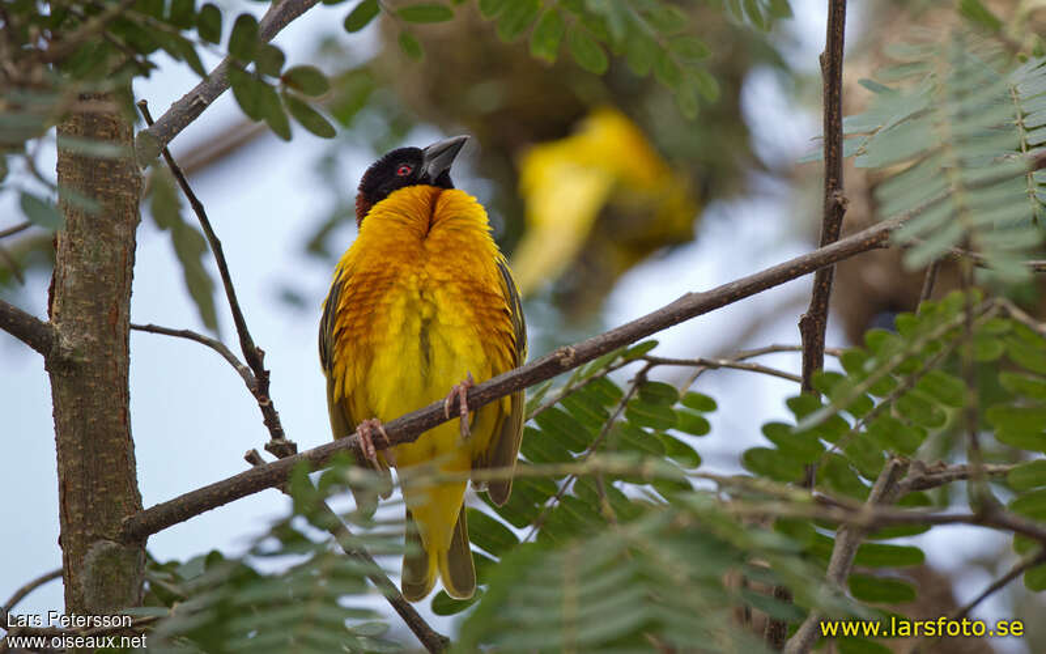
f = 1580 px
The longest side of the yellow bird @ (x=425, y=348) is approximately 0.18 meters.
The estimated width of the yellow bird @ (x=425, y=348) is 0.08 meters.
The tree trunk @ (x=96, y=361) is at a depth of 0.47 meters.
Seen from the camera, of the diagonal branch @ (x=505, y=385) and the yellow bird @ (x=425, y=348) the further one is the yellow bird.
